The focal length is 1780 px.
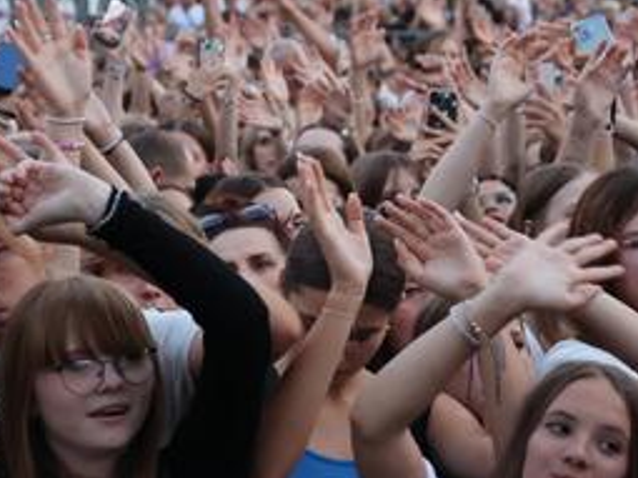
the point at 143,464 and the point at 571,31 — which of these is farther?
the point at 571,31

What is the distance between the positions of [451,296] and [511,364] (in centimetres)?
50

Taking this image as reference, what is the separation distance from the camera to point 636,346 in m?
3.90

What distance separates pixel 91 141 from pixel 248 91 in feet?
12.2

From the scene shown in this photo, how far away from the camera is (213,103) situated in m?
8.45

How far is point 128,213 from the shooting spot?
339cm

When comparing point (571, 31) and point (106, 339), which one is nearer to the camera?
point (106, 339)

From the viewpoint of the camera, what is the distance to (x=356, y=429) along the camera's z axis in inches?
128

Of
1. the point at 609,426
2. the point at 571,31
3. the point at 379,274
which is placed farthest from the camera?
the point at 571,31

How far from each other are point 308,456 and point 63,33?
1992mm

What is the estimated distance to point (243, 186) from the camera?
19.0 ft

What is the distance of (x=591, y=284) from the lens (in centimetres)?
339

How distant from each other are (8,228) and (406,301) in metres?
1.20

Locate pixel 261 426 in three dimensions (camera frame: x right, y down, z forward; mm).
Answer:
(-112, 370, 3551)

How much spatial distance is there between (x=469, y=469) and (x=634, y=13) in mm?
4639

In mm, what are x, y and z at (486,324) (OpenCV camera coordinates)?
(304, 155, 3223)

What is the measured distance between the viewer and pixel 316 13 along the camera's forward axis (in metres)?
13.6

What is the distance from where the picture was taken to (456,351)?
321 centimetres

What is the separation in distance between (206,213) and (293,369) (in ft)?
7.92

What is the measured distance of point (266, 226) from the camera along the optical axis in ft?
15.3

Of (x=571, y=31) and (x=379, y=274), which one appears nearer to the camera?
(x=379, y=274)

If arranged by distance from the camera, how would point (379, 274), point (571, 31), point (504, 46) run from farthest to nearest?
point (571, 31), point (504, 46), point (379, 274)

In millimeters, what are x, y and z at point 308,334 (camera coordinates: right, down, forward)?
(-19, 191, 3601)
